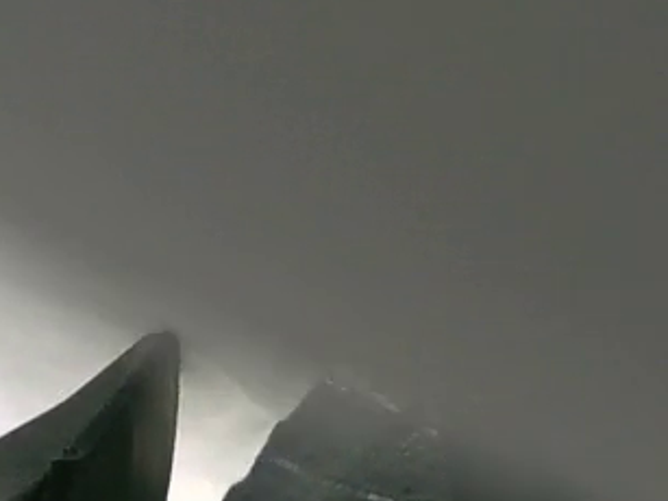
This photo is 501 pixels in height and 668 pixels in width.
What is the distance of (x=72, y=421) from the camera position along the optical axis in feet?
0.342

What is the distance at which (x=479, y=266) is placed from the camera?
0.461 feet

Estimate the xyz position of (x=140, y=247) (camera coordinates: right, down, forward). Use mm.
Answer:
(-33, -1, 143)

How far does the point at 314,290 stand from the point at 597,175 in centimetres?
5.0

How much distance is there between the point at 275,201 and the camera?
0.446ft

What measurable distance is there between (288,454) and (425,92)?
8.2 cm

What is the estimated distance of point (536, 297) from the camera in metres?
0.143

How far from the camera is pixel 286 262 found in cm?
14.3

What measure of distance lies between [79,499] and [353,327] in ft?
0.232

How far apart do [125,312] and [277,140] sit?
0.148 ft

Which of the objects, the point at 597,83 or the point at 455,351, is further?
the point at 455,351

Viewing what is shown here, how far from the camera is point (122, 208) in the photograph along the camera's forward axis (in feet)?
0.455

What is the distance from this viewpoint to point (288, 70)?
4.85 inches

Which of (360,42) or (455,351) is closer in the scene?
(360,42)

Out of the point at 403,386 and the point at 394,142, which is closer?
the point at 394,142

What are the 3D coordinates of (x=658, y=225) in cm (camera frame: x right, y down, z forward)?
(5.0, -0.4, 13.4)

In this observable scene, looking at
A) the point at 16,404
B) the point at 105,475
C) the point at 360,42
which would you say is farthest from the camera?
the point at 16,404

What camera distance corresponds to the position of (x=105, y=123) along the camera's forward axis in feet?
0.426

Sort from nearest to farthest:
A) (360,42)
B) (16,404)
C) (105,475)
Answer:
(105,475) → (360,42) → (16,404)

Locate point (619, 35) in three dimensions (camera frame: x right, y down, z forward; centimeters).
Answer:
(3.9, -2.9, 11.7)

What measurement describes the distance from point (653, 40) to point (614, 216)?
1.13 inches

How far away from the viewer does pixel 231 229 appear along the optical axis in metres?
0.140

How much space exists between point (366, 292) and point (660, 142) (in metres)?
0.052
